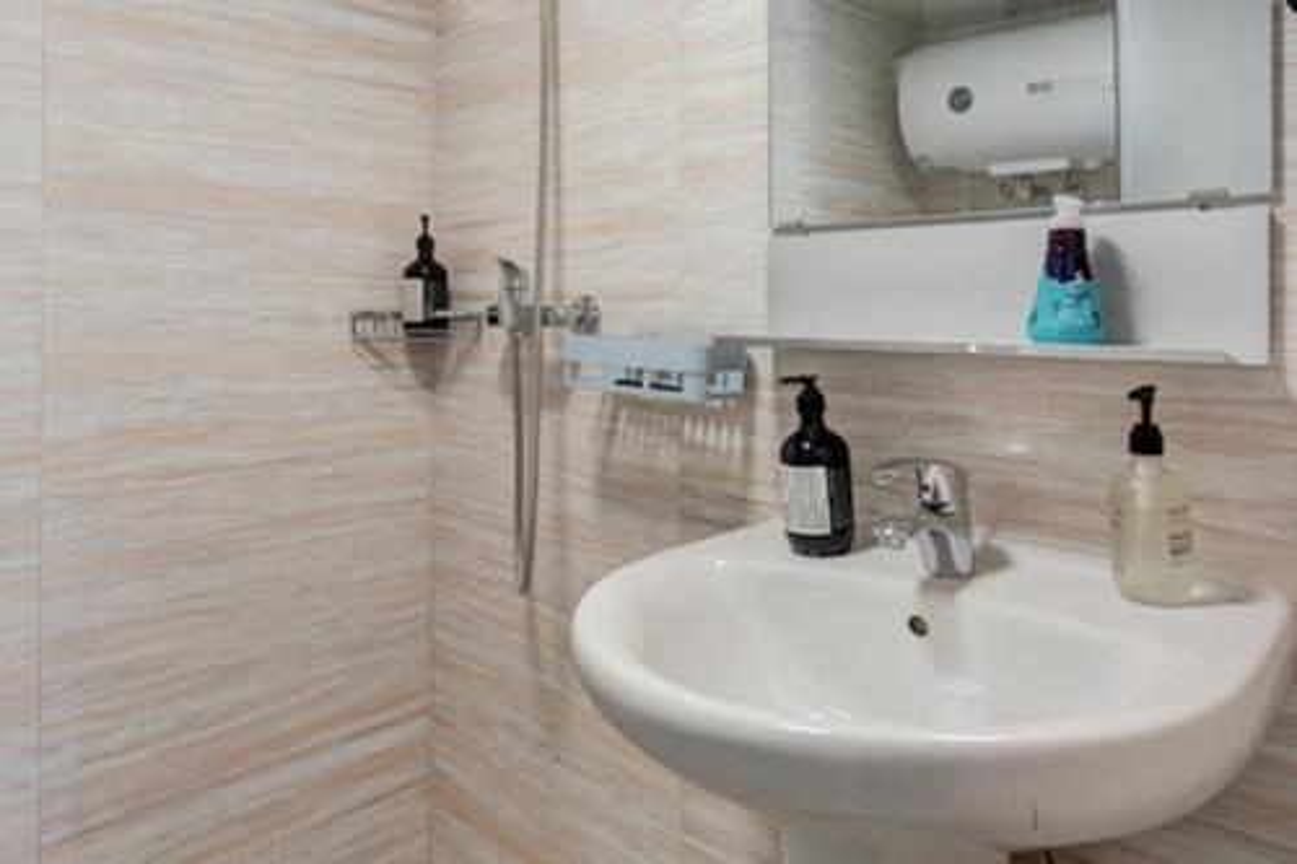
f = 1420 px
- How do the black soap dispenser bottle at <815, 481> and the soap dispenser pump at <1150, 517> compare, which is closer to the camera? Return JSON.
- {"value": "soap dispenser pump"}
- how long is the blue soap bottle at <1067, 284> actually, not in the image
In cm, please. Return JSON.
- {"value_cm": 15}
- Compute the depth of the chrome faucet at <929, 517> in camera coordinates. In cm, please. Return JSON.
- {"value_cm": 151}
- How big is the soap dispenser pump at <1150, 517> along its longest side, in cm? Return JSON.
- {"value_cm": 21}
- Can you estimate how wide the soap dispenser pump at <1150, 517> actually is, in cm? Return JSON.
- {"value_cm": 8}
